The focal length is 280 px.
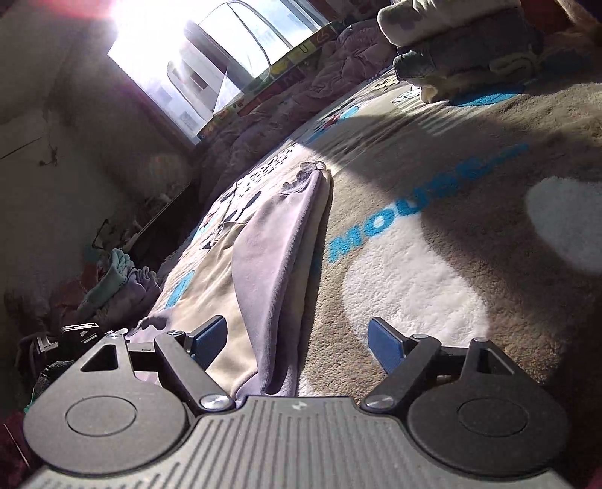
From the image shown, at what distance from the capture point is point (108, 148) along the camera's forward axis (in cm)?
190.5

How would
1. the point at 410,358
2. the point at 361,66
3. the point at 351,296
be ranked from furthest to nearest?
the point at 361,66
the point at 351,296
the point at 410,358

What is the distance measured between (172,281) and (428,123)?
0.632m

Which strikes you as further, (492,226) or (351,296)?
(351,296)

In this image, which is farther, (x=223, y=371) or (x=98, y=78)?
(x=98, y=78)

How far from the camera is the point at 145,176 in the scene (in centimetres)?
204.7

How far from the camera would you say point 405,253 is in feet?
0.571

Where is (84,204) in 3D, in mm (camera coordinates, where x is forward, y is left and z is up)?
(1754, 1707, 394)

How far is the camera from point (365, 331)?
15.6 cm

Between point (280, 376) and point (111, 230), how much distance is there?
2.163m

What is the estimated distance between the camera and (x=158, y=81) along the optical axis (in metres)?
1.629

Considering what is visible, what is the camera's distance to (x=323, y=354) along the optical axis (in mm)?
166

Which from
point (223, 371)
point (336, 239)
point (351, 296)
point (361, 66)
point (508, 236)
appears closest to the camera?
point (508, 236)

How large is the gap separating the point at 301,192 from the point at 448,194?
0.221m

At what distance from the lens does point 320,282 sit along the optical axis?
221 millimetres

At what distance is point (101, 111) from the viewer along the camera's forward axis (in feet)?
5.641

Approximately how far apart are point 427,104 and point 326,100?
1092mm

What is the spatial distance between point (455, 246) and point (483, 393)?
11.3 cm

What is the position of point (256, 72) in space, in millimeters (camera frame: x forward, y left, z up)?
(1563, 269, 1196)

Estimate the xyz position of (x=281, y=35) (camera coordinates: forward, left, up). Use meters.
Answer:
(1.399, 0.099, 1.406)

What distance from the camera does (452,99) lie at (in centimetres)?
29.0

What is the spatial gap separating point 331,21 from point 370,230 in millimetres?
1799

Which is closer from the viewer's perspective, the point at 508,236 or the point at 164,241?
the point at 508,236
